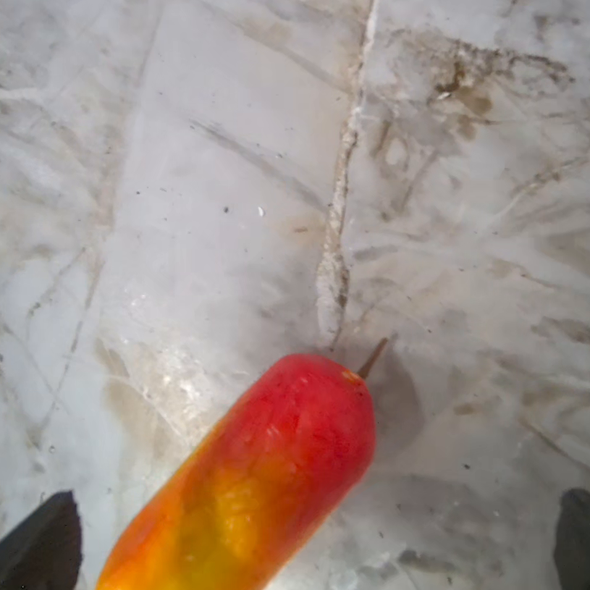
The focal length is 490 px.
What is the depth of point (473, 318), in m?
0.149
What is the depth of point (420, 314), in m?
0.152
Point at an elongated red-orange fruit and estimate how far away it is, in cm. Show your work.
Location: (270, 470)
Opposite edges: (184, 463), (291, 556)
Size in pixels = √((291 - 184)² + (556 - 463)²) = 142 px
Actual size ≈ 3.4 cm
Distance from the camera = focal length × actual size / size in pixels = 490 × 3.4 / 142 = 11.7 cm
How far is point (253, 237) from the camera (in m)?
0.164
